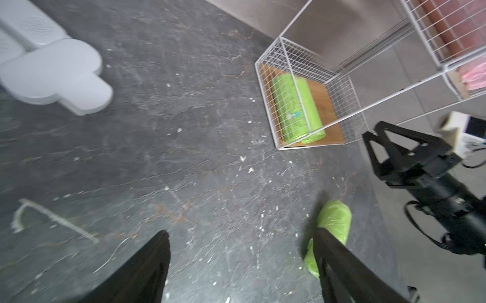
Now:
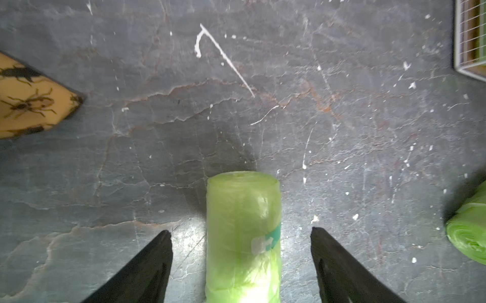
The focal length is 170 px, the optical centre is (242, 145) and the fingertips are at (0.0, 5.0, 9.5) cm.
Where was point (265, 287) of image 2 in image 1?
out of view
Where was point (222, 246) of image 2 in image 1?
out of view
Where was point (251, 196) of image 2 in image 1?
out of view
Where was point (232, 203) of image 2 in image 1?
out of view
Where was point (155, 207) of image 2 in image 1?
out of view
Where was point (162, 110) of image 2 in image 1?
out of view
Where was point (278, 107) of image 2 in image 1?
[127, 240]
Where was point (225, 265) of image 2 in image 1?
out of view
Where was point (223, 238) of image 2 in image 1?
out of view
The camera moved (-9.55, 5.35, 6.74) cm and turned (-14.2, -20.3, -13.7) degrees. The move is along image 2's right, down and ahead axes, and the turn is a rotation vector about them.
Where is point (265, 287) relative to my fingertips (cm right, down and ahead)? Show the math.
Match in image 1: out of view, so can't triangulate
Depth by eye ≈ 9.9 cm
Right of the camera ≈ 1.3 cm
Down from the camera ≈ 7.8 cm
From the fingertips = (right, down, depth) - fingertips = (1.3, 7.8, 9.9) - (0.0, 5.0, 9.5) = (1.3, 2.8, 0.4) cm
Is that point where the fingertips would close? no
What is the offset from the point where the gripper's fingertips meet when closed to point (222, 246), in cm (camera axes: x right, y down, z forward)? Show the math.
Match in image 1: out of view, so can't triangulate
Depth by eye ≈ 10.0 cm
Right of the camera ≈ -1.2 cm
Down from the camera ≈ 5.6 cm
From the fingertips = (right, down, depth) - fingertips = (-1.2, 5.6, 10.0) - (0.0, 5.0, 9.5) = (-1.2, 0.6, 0.5) cm
Is that point where the fingertips would close? yes
